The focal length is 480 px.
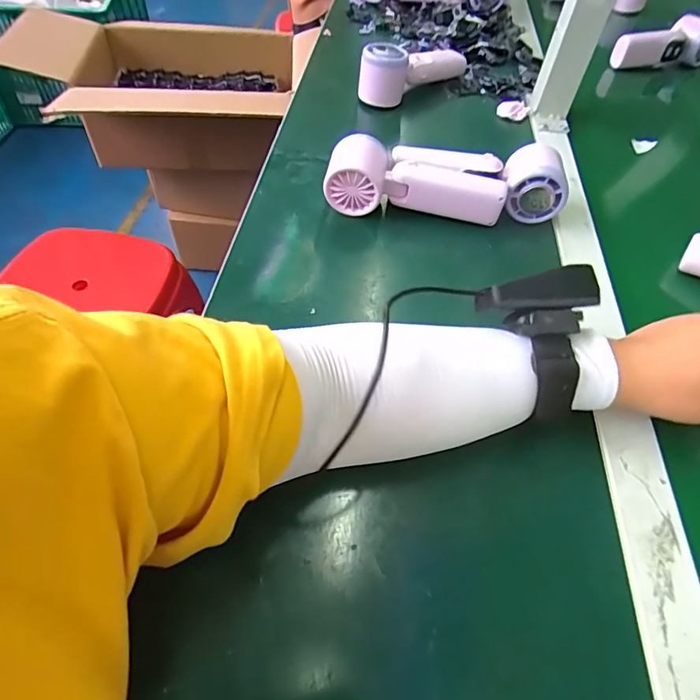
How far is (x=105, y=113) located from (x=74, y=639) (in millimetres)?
993

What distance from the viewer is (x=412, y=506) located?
0.979 ft

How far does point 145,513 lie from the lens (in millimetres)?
182

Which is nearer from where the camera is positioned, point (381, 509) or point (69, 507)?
point (69, 507)

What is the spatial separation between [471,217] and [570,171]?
0.487ft

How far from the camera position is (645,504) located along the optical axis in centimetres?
30.4

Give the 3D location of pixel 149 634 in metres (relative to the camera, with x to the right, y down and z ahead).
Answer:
(-0.102, 0.145, 0.245)

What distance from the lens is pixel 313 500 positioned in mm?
282

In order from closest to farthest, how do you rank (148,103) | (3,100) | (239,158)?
(148,103), (239,158), (3,100)

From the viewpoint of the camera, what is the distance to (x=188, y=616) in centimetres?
25.2

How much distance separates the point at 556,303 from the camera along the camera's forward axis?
0.29 m

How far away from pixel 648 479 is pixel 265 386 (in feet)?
0.85

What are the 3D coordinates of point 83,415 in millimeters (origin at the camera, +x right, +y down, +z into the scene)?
(-87, 21, 156)

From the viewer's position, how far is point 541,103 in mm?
587

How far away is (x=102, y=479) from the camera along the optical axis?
163 millimetres

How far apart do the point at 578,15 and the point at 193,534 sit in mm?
610

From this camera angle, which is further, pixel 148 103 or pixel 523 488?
pixel 148 103

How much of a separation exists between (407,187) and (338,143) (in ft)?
0.25

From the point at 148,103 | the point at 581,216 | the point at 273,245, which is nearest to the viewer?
the point at 273,245

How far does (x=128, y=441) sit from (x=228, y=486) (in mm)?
59

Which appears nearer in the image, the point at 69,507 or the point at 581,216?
the point at 69,507

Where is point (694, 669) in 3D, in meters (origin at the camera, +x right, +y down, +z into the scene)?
(0.179, 0.166, 0.250)

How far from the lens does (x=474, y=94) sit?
0.62m
